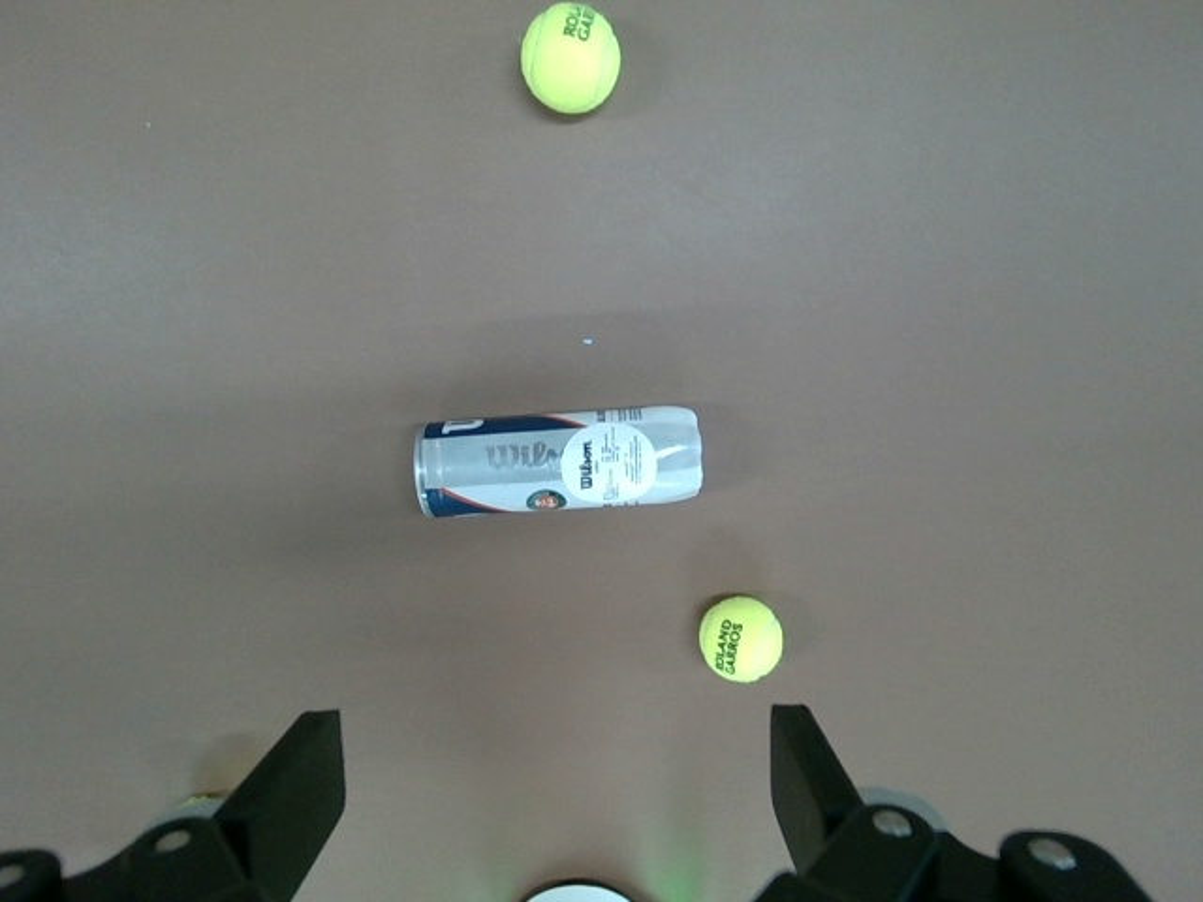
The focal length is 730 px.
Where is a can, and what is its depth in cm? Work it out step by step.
Pixel: (615, 455)
Opposite edges: (414, 472), (702, 450)
Size in pixels = sqrt((702 - 414)^2 + (472 - 450)^2) = 289 px
Real size ≈ 21.2 cm
Depth = focal length * real size / size in pixels = 730 * 21.2 / 289 = 53.6 cm
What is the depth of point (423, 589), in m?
0.631
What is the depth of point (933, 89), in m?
0.536
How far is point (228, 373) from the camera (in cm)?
58.5
